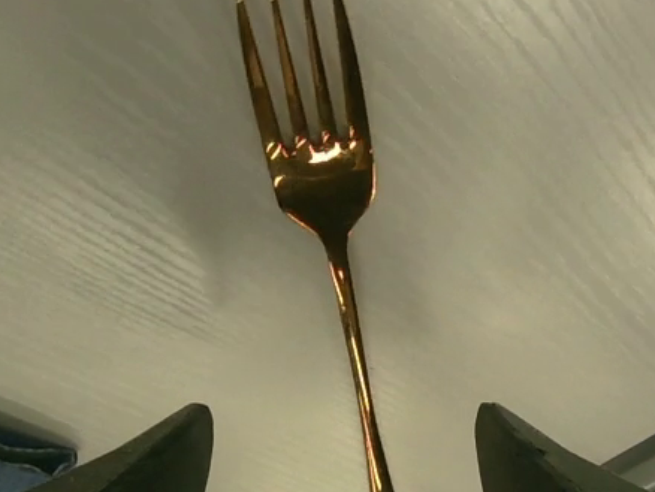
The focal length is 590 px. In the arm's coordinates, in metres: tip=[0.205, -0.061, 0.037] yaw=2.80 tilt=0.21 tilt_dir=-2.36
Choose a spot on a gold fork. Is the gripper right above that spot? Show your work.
Gold fork: at (322, 171)
Where the gripper would land: (335, 341)
Error right in the image ≈ -0.002 m
Error up in the image ≈ 0.054 m
Image right, in the arm's axes = (cos(yaw), sin(yaw)) = (cos(2.80), sin(2.80)) = (-0.942, 0.335)
Image up, in the arm's axes = (-sin(yaw), cos(yaw)) = (-0.335, -0.942)
Move = error right * image right + error up * image up = -0.002 * (-0.942, 0.335) + 0.054 * (-0.335, -0.942) = (-0.016, -0.052) m
New position = tip + move = (0.205, -0.061) + (-0.016, -0.052) = (0.189, -0.113) m
Distance to move = sqrt((-0.016)^2 + (-0.052)^2) = 0.054 m
Lined up (within 0.02 m)? 0.054 >= 0.02, so no
